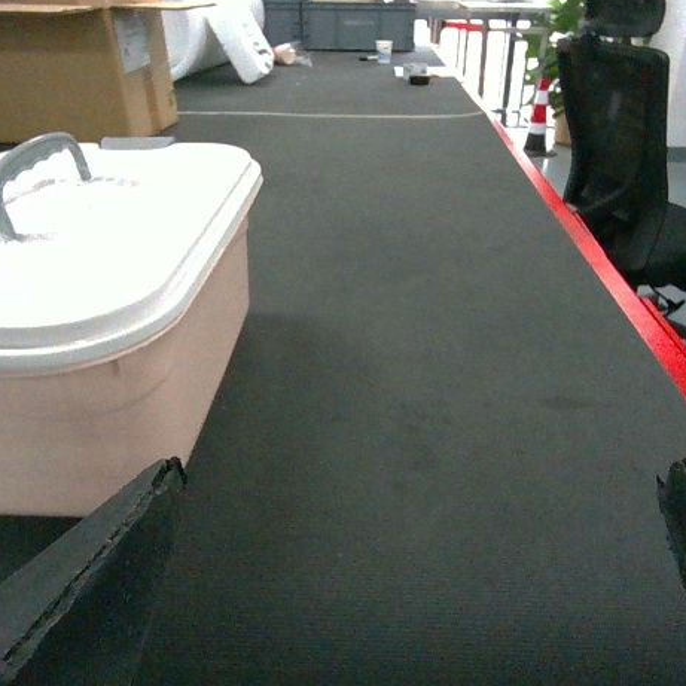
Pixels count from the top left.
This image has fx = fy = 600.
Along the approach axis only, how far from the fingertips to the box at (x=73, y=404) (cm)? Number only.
15.7
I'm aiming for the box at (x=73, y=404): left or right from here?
left
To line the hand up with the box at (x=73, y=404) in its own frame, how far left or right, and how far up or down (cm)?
left: 15.4 and down: 10.1
